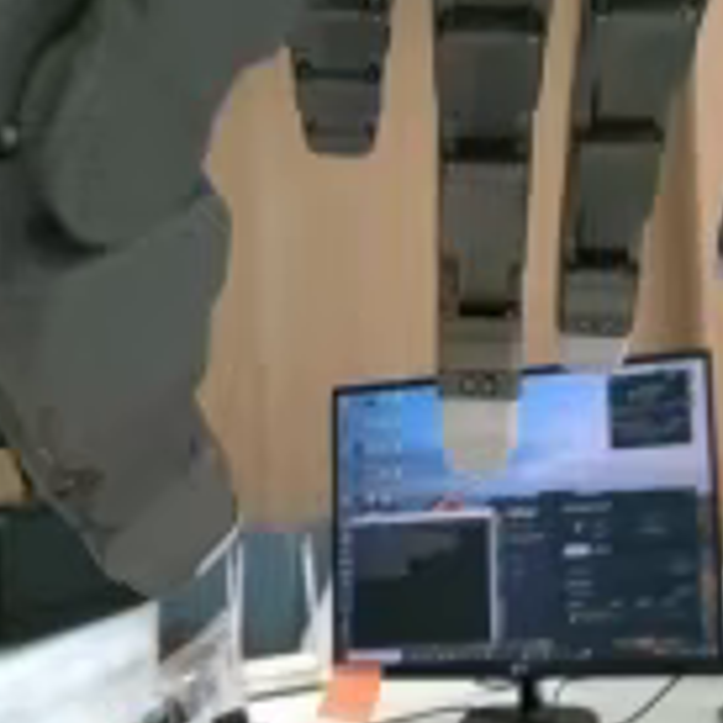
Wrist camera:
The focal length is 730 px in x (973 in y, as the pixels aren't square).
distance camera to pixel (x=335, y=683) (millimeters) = 1001
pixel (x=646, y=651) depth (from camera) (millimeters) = 887
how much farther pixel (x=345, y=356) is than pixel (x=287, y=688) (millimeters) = 1541
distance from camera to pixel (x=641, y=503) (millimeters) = 920
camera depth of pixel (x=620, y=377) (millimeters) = 955
